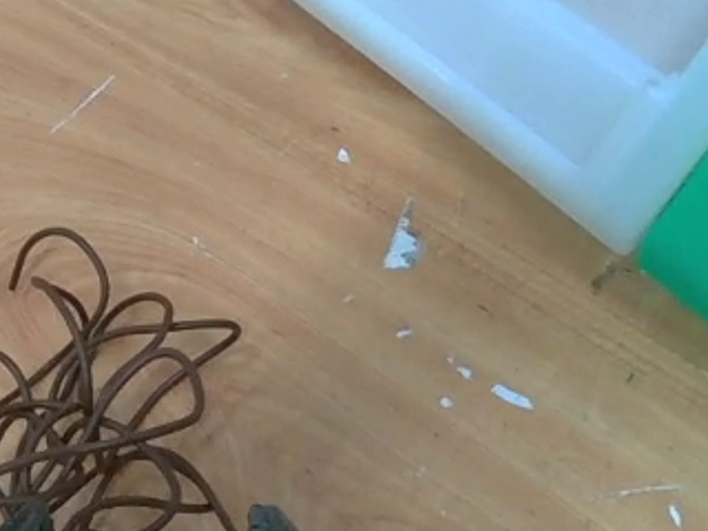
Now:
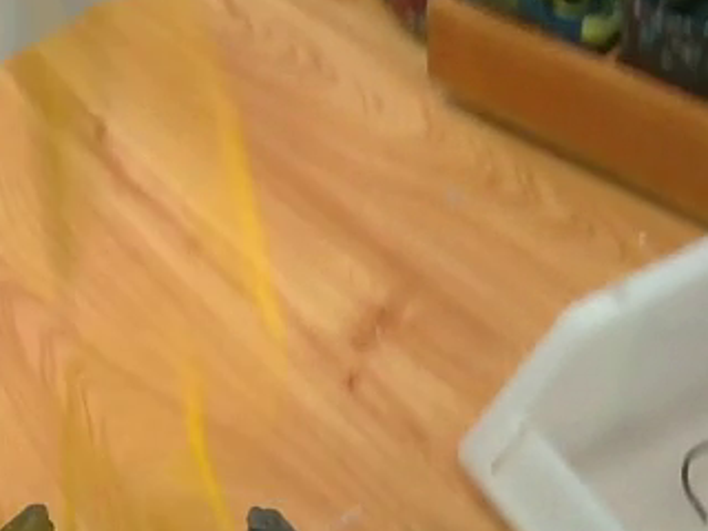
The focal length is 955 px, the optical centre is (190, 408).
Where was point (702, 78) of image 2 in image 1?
out of view
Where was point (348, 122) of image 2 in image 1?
out of view
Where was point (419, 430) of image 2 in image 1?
out of view
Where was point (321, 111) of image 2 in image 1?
out of view
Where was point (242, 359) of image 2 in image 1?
out of view
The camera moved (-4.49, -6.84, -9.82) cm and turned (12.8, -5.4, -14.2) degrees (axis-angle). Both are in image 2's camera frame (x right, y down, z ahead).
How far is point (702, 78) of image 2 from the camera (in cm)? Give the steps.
Same point in image 1: out of view, so can't triangulate
Depth ≈ 35.8 cm
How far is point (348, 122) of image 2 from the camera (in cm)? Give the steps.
Same point in image 1: out of view, so can't triangulate
Depth ≈ 48.6 cm
